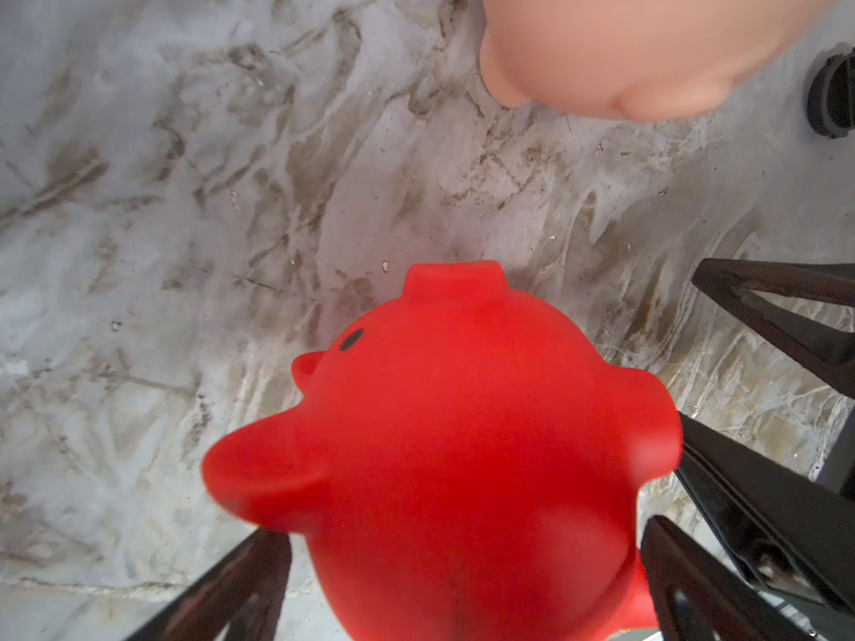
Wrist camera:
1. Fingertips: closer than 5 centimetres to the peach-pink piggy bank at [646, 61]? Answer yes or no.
No.
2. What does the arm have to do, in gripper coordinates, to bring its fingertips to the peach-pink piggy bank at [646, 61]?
Right by 4.2 centimetres, up by 10.3 centimetres, forward by 4.1 centimetres.
